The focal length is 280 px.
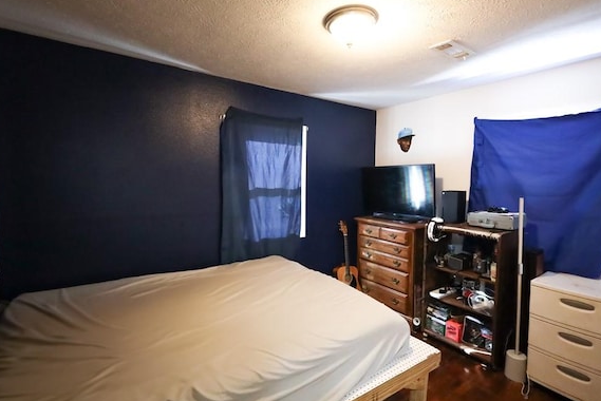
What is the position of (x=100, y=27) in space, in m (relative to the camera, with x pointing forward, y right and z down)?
(1.63, -1.19, -1.02)

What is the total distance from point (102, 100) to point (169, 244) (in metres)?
1.17

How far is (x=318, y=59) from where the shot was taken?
2069 mm

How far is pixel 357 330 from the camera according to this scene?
56.8 inches

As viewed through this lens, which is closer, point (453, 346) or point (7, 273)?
point (7, 273)

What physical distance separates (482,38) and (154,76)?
2.28 meters

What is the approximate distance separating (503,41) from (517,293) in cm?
180

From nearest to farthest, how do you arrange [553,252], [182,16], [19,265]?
[182,16] → [19,265] → [553,252]

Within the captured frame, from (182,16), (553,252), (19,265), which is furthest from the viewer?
(553,252)

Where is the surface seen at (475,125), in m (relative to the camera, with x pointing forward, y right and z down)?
(2.62, 1.59, -0.68)

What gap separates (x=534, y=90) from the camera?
2.34m

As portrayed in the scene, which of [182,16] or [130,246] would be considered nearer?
[182,16]

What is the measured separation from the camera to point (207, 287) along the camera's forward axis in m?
1.89

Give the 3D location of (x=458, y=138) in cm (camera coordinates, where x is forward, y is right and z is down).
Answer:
(280, 153, -60)

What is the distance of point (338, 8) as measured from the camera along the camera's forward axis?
4.70 ft

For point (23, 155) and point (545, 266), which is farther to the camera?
point (545, 266)

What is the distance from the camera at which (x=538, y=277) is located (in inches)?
83.3

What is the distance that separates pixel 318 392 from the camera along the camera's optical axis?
126 centimetres

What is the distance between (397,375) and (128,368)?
1269 mm

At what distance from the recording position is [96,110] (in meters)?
1.97

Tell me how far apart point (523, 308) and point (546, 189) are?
3.10 feet

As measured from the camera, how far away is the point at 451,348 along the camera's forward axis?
2445 millimetres

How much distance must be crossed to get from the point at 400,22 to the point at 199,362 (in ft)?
6.41
